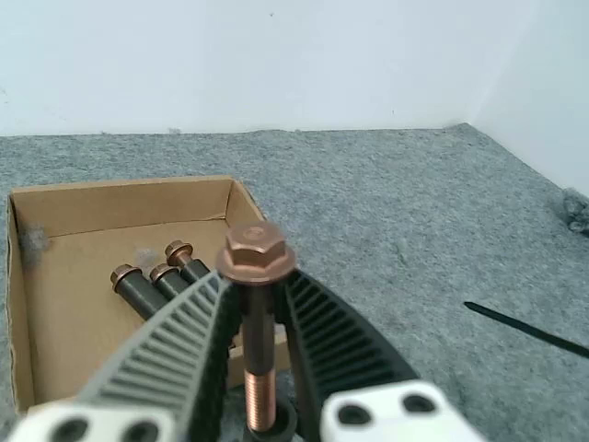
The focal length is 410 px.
Along the camera's viewing axis, the copper bolt near [259, 257] is 107mm out.
Measured in 3D, the distance from point [117, 18] to the copper bolt near [259, 257] is 348mm.
The distance from the camera to point [117, 18] is 363mm.
From where the picture was taken, point [420, 426] is about 70mm away.
Checking point [222, 112] against point [506, 75], the one with less depth is point [222, 112].
The offset in depth of point [512, 26] relative to point [31, 74] is 262mm.
